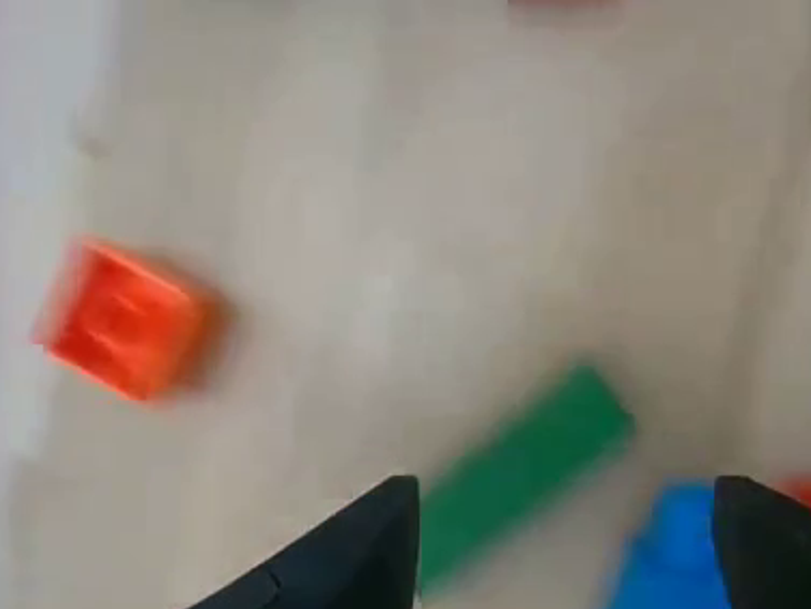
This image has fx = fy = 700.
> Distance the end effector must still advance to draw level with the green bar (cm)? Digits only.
6.9
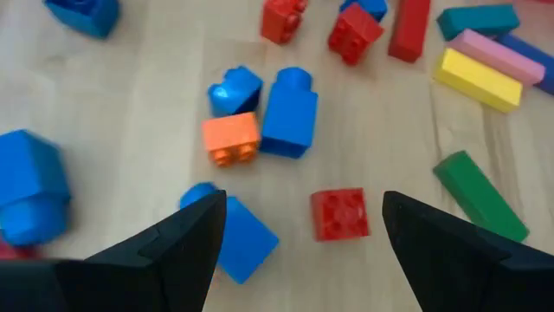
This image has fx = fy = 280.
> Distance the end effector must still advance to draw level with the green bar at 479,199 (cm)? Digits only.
8.3
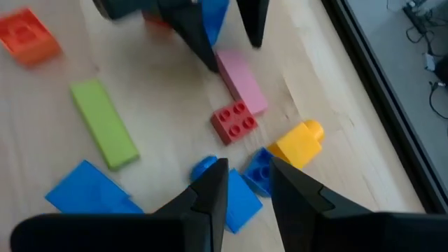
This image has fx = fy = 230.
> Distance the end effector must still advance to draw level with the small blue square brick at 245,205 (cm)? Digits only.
4.5
